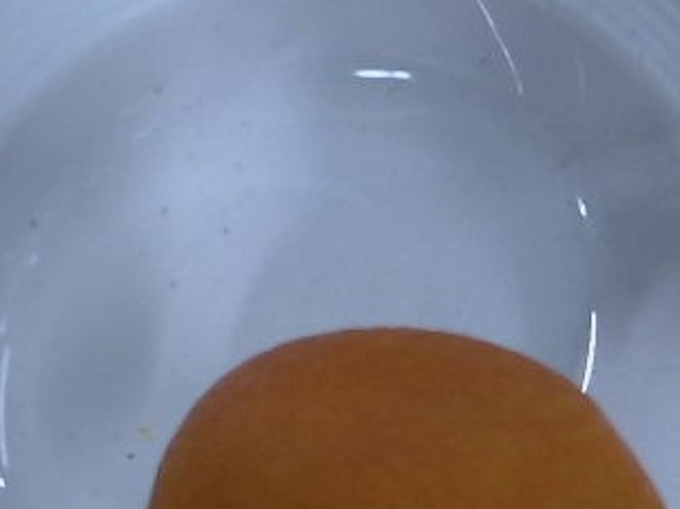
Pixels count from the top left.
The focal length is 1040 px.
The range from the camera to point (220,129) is 210mm.
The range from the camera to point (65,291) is 206mm.
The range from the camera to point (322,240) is 223mm.
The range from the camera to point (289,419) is 137mm.
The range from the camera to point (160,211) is 209mm.
